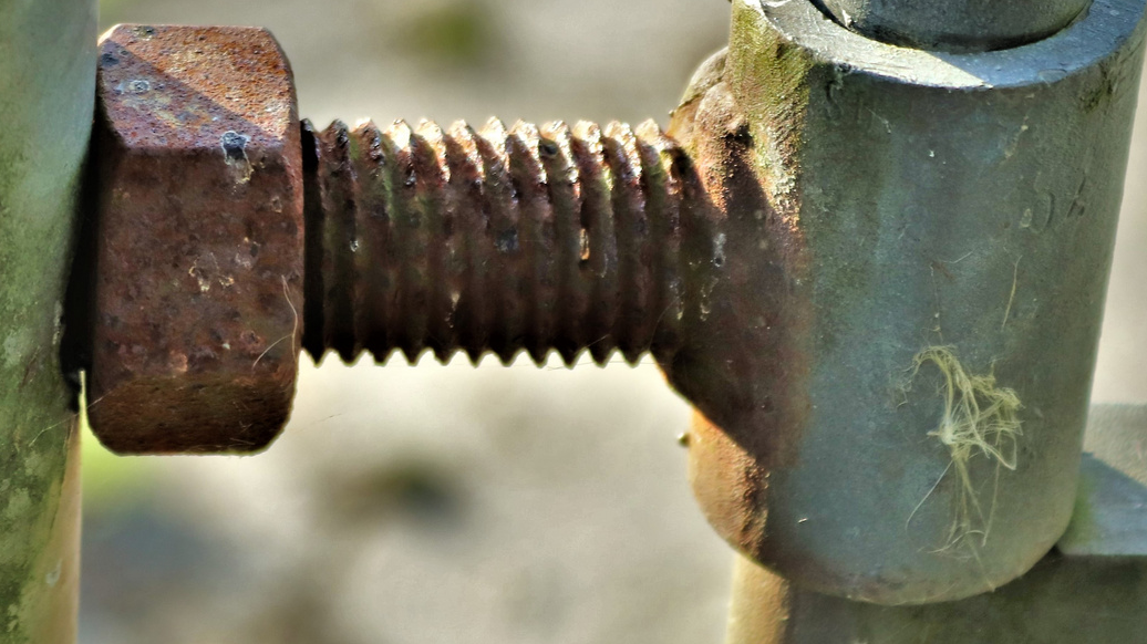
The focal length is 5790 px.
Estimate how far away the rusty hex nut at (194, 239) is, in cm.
44.4
